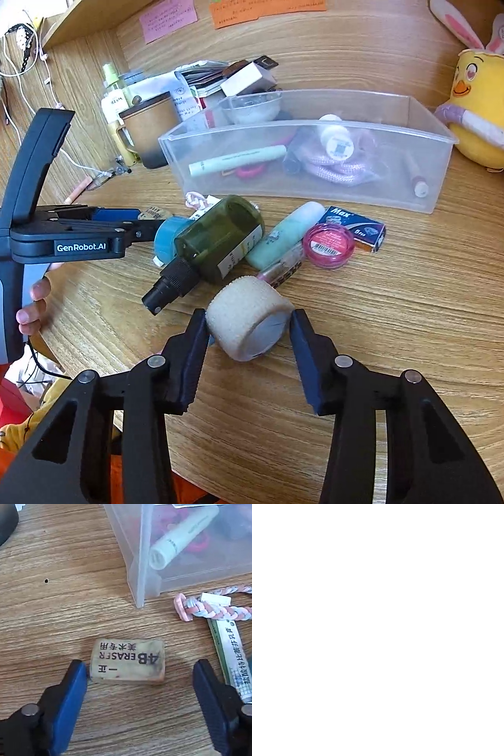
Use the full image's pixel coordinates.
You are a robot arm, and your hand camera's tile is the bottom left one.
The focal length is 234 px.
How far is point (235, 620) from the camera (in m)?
0.152
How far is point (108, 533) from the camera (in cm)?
20.0
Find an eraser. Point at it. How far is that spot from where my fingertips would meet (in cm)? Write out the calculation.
Where the fingertips would meet: at (140, 666), depth ~ 13.1 cm
Eraser: at (127, 661), depth ~ 12.1 cm
Forward = object depth - fingertip depth = 12.1 - 13.1 = -1.0 cm
Right of the fingertips ~ -0.7 cm
Down from the fingertips ~ -0.6 cm
Straight-line distance = sqrt(forward**2 + right**2 + down**2) = sqrt((-1.0)**2 + (-0.7)**2 + (-0.6)**2) = 1.4 cm
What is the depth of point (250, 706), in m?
0.076
